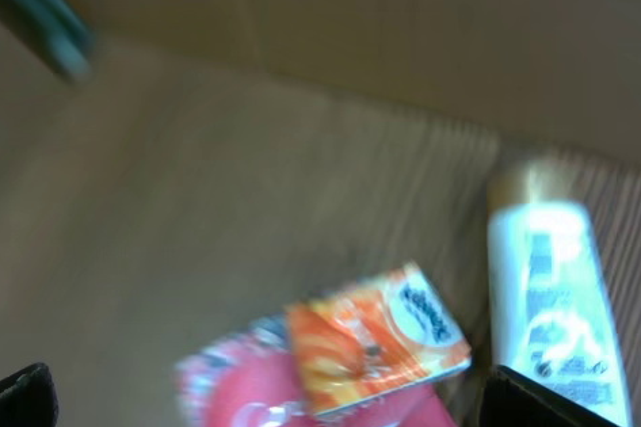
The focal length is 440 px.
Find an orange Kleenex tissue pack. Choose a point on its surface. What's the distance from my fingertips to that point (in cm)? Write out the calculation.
Where the fingertips would meet: pixel (264, 390), depth: about 9.5 cm
Orange Kleenex tissue pack: pixel (380, 343), depth: about 20.0 cm
Forward = object depth - fingertip depth = 20.0 - 9.5 = 10.5 cm
Right of the fingertips: about 5.2 cm
Down from the fingertips: about 1.8 cm
Straight-line distance = sqrt(forward^2 + right^2 + down^2) = sqrt(10.5^2 + 5.2^2 + 1.8^2) = 11.9 cm
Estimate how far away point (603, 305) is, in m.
0.22
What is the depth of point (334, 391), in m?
0.20
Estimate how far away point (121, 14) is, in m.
0.37
